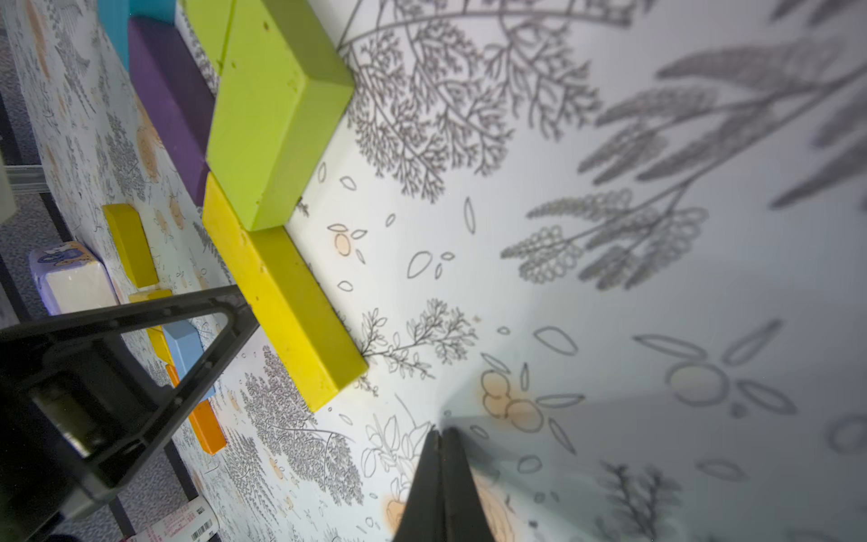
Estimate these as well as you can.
Operator: The length of the yellow block located at (311, 341) is what?
Robot: I'd say 85 millimeters.
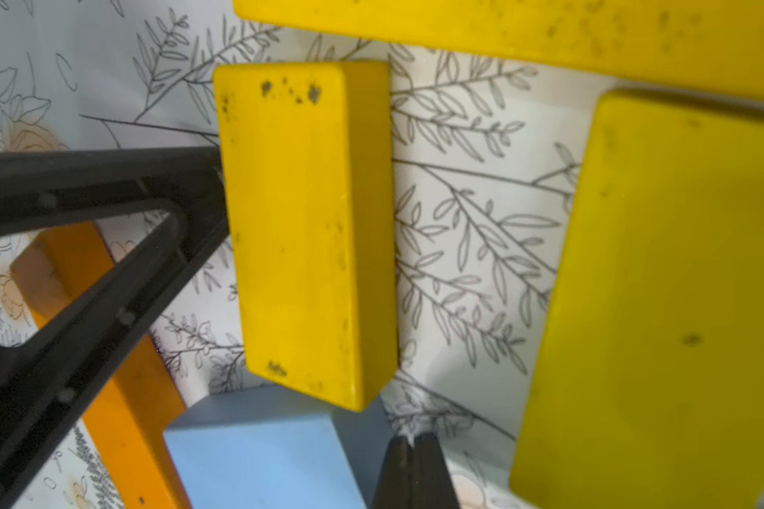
Operator: The length of the straight yellow block located at (301, 115) is what?
Robot: I'd say 58 millimeters.
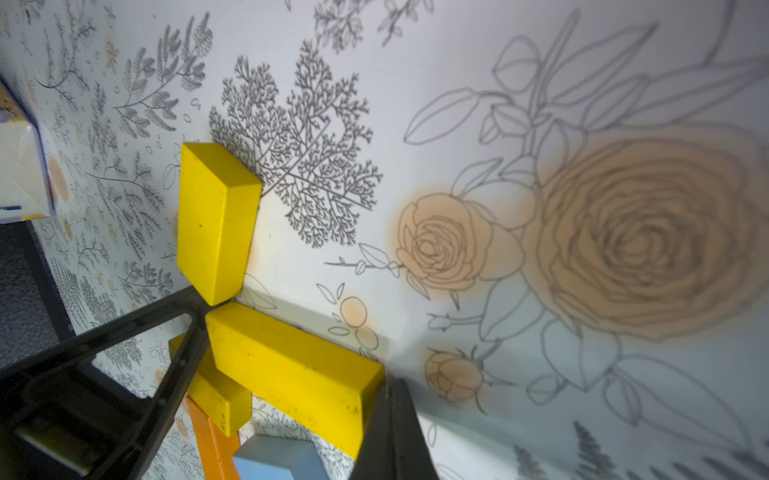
Operator: The length of the short yellow block located at (220, 191) is what?
Robot: I'd say 65 millimeters.
